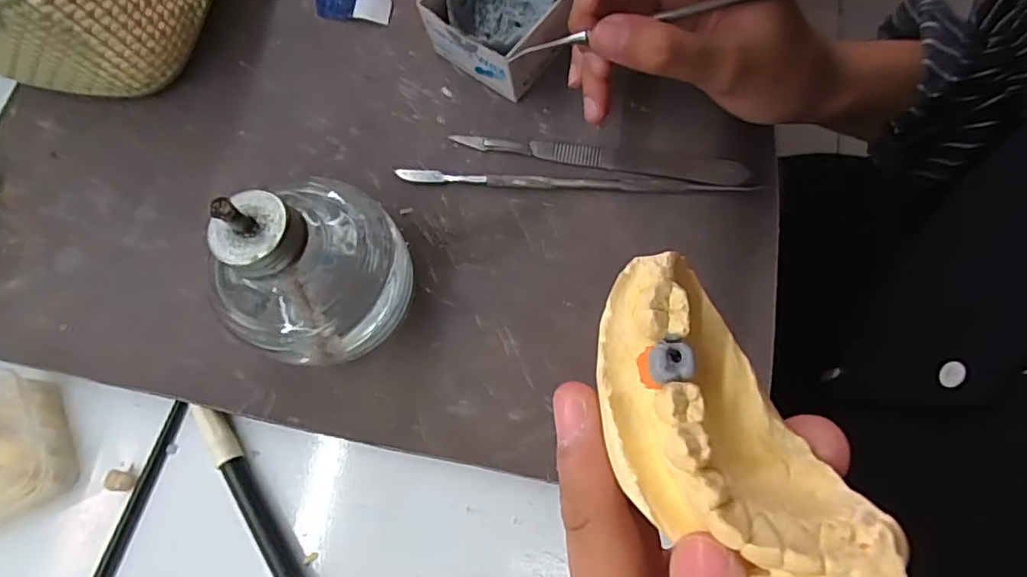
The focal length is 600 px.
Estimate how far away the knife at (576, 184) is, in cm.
28.0
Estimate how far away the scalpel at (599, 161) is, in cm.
28.4
